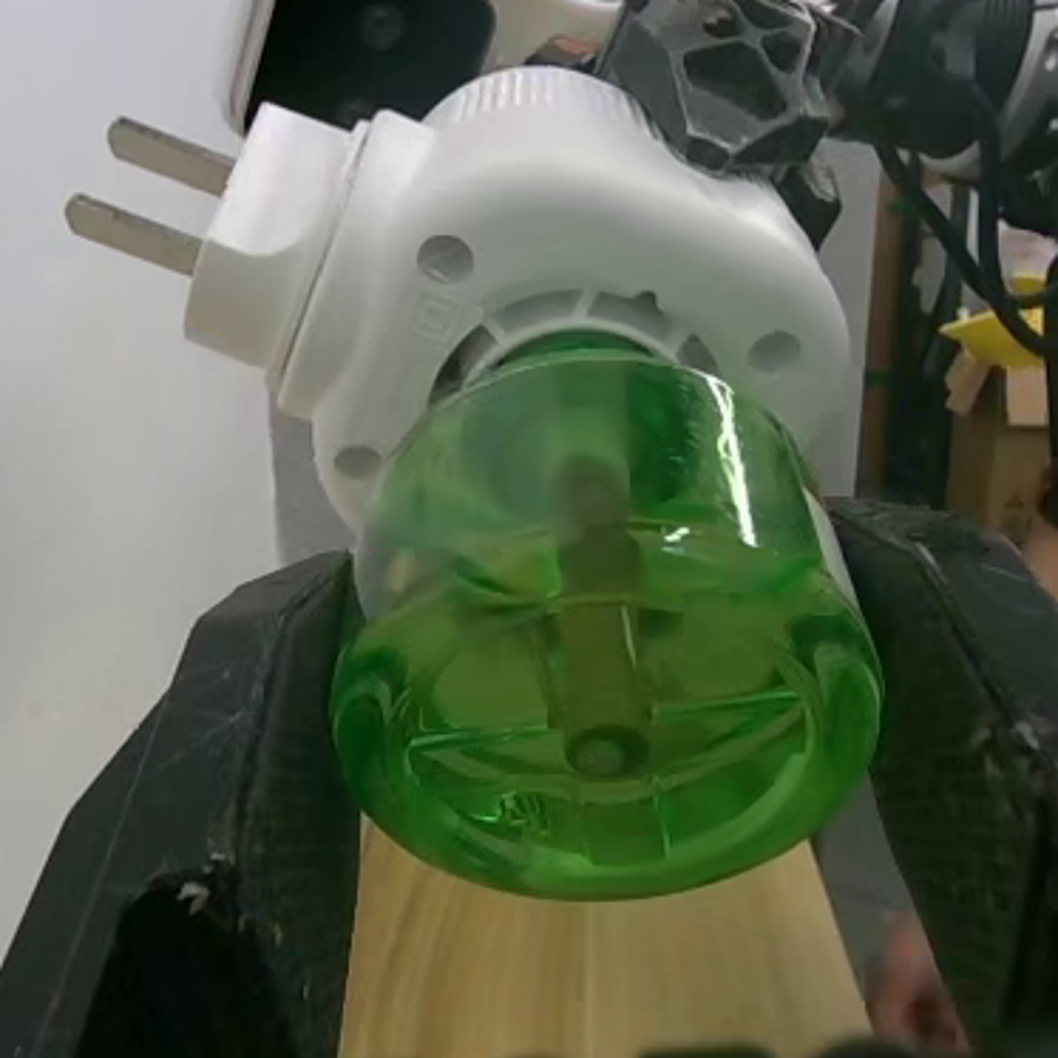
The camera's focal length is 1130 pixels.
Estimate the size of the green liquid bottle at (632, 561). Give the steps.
Physical span ≈ 4.5 cm
Opposite edges: (572, 896), (668, 363)
Span in pixels = √((668 − 572)² + (896 − 363)²) = 542 px
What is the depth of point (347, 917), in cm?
8.7
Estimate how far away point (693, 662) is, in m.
0.082
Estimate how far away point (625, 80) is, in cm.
13.9
